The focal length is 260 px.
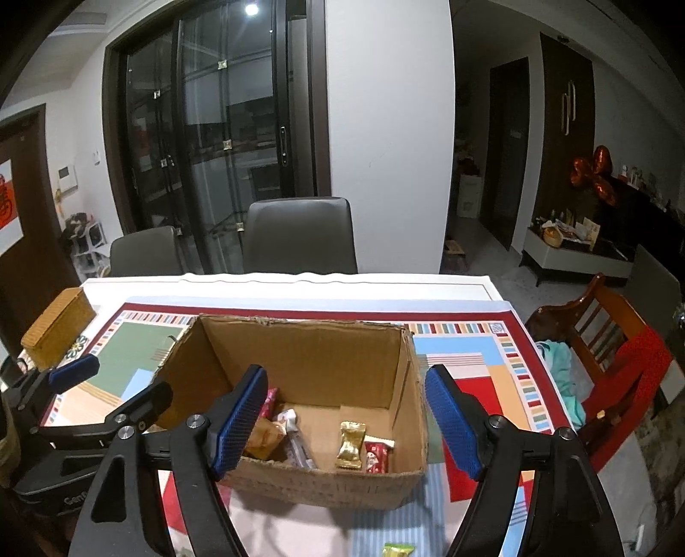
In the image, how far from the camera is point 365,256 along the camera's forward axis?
4.657 feet

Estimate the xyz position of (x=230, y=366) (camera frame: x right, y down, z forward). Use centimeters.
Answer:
(-14.8, 9.2, 30.6)

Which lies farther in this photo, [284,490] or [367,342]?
[367,342]

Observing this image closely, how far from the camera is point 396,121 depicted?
1.004 meters

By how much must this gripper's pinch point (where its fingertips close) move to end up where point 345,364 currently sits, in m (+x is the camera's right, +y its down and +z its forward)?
(-0.002, 0.039, 0.152)

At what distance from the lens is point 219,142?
3.886 ft

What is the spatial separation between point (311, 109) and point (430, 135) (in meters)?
0.575

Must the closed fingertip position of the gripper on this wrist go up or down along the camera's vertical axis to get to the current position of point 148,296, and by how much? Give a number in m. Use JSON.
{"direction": "up", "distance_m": 0.032}

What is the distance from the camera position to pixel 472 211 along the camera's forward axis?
306.4 centimetres

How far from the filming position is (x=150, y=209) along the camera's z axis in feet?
4.799

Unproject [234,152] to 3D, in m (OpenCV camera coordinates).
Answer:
(-0.623, -0.794, 1.222)

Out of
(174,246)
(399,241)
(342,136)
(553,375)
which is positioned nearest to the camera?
(553,375)

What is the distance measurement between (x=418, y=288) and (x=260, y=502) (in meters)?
0.504

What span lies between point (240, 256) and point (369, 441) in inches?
63.18

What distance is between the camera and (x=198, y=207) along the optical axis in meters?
1.432

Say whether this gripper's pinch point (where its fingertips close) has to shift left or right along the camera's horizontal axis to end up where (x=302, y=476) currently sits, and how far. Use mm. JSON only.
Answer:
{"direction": "left", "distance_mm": 29}

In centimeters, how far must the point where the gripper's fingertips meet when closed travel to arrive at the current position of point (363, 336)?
13.0

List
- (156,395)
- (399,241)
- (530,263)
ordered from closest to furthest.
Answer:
(156,395), (399,241), (530,263)

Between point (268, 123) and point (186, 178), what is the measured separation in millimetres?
627

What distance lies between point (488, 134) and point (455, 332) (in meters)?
3.232

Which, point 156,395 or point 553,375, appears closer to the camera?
point 156,395

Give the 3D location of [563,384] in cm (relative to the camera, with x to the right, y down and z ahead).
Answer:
(54.5, 22.4, 46.9)

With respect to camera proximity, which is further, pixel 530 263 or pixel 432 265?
pixel 530 263

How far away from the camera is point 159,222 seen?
1.523m

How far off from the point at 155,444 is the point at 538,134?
2.692 meters

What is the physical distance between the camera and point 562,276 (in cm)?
184.7

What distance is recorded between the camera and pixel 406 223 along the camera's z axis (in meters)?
1.297
